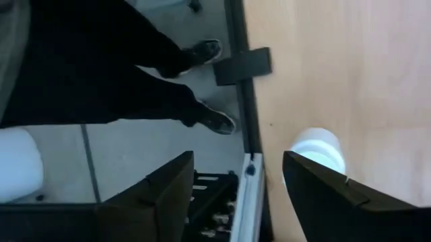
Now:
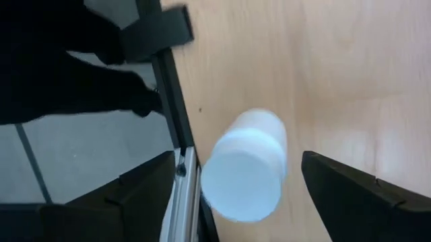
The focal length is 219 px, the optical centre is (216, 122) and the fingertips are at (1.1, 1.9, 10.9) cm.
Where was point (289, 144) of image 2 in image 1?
[343, 160]
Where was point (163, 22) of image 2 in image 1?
[249, 59]
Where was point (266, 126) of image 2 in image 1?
[324, 138]
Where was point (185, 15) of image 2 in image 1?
[267, 54]
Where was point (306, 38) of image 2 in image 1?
[363, 75]
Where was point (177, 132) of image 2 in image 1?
[249, 140]
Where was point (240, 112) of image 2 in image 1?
[303, 129]
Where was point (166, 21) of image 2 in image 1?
[252, 58]
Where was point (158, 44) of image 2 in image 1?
[243, 74]
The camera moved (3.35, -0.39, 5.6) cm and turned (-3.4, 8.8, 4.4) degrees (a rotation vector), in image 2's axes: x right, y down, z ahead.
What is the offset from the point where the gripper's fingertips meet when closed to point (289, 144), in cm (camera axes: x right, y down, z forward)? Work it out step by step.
Match in image 1: (343, 160)
Lens distortion: small, but the point shifts too little to triangulate reliably
Depth by eye ≈ 16.0 cm
Right of the camera = (x - centre x) * depth / focal length = (289 - 216) * 16.0 / 219 = 5.3 cm
Down from the camera = (y - centre y) * depth / focal length = (144 - 122) * 16.0 / 219 = 1.6 cm
Offset = (right, down, depth) - fingertips = (5.3, 1.6, 16.0) - (1.1, 1.9, 10.9) = (4.2, -0.3, 5.1) cm
Between the fingers? no
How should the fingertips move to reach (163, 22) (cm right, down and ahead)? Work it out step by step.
Match in image 1: (249, 59)
Lens distortion: small
Corrected for the turn = (249, 59) rotated by (3.4, -8.8, -4.4) degrees = (210, 44)
Disparity in x = 210 - 163 = 47 px
Pixels from centre = 210 - 216 = -6 px
Depth = (focal length * move right - pixels from centre * move ahead) / disparity = (219 * 3.35 - (-6) * 5.6) / 47 = (733.65 - (-33.6)) / 47 = 767.25 / 47 = 16.3 cm
Right of the camera = (x - centre x) * depth / focal length = (163 - 216) * 16.3 / 219 = -3.9 cm
Down from the camera = (y - centre y) * depth / focal length = (22 - 122) * 16.3 / 219 = -7.4 cm
Offset = (right, down, depth) - fingertips = (-3.9, -7.4, 16.3) - (1.1, 1.9, 10.9) = (-5.0, -9.3, 5.4) cm
Between the fingers? no
